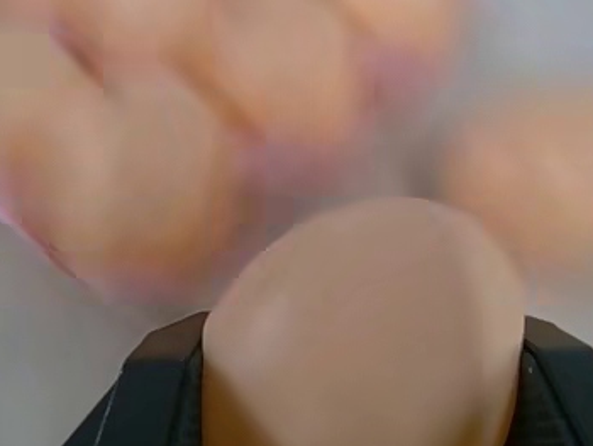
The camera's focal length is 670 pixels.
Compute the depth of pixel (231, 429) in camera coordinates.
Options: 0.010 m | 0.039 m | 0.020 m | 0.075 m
0.075 m
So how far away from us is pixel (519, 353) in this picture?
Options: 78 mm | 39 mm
78 mm
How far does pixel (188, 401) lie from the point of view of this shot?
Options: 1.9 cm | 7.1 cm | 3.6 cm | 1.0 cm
7.1 cm
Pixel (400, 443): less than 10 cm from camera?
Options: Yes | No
Yes
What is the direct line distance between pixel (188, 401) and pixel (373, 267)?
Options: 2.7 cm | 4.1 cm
2.7 cm
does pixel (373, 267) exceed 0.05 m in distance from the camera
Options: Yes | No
Yes
